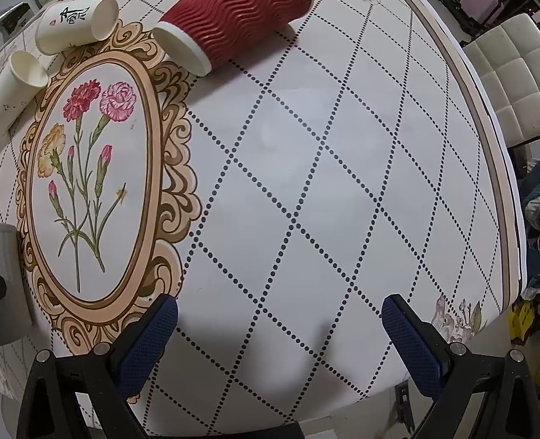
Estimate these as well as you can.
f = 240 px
Distance of the point at (x=185, y=44) from the lens (inches)? Just the number. Answer: 4.8
How much more distant from the viewpoint is the point at (x=316, y=270) than the point at (x=157, y=348) (inches)? Just the number. Answer: 3.2
Please tell me the depth of the point at (x=403, y=54) as seen from the camera. Use inches. Just the number. Answer: 7.6
ok so the point at (x=302, y=29) and the point at (x=100, y=224), which one is further away from the camera in this shot Answer: point at (x=302, y=29)
How far does the point at (x=239, y=344) lie from the point of view of this shot (inches)? Just the number. Answer: 6.2
Please compute the straight-line distance between the point at (x=157, y=348) and the point at (x=239, y=344). Use inches. Just the number. Answer: 3.3
